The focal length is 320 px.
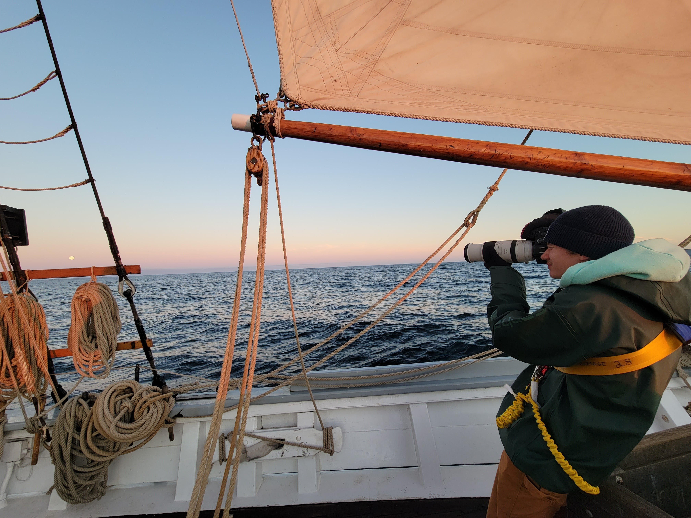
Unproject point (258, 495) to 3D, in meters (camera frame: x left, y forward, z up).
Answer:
(0.65, 2.40, -1.77)

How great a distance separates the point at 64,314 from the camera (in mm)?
16828

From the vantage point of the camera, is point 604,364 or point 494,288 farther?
point 494,288

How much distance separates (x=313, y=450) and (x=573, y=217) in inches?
92.9

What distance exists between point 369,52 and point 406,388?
2.42 meters

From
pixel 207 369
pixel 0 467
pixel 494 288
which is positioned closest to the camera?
pixel 494 288

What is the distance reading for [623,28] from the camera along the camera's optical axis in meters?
1.65

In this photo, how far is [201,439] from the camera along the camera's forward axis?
8.62ft

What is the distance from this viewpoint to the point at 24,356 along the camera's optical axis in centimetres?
249

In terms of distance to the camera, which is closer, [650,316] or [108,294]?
[650,316]

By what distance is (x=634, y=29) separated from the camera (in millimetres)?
1645

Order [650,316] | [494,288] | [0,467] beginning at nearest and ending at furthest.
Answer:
1. [650,316]
2. [494,288]
3. [0,467]

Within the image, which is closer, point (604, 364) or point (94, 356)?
point (604, 364)

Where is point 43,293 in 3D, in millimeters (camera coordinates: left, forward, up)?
(34697, 36906, -4008)

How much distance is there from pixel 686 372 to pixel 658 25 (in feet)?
9.27

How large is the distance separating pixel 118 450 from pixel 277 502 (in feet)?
4.17

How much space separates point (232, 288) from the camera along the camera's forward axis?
1281 inches

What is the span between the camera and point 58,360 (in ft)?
29.8

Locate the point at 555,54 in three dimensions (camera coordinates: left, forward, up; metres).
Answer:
(-1.11, 1.70, 1.08)

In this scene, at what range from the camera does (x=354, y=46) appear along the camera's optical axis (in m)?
1.65

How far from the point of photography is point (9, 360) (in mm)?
2527

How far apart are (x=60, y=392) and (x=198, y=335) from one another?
7330 mm

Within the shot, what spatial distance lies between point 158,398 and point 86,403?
20.7 inches
